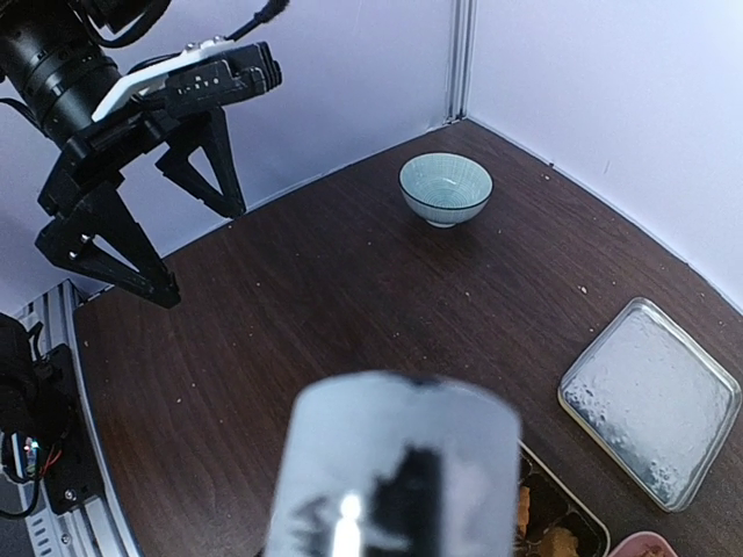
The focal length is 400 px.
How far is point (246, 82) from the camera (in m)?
0.148
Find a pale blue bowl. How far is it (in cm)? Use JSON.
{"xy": [447, 188], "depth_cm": 49.8}
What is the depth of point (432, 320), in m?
0.397
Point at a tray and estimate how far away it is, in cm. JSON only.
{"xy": [654, 399], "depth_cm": 31.9}
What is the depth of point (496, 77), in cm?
59.6
